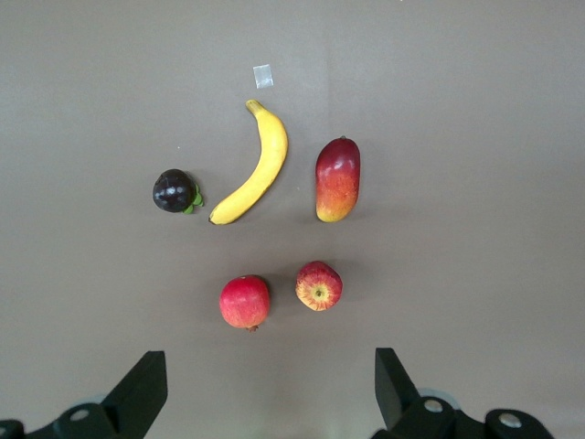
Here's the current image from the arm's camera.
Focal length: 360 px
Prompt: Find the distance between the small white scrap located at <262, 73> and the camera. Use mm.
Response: Estimated at 503 mm.

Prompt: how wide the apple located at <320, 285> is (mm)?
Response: Maybe 73 mm.

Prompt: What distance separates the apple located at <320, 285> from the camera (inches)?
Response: About 20 in.

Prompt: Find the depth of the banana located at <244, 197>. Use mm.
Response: That's 513 mm.

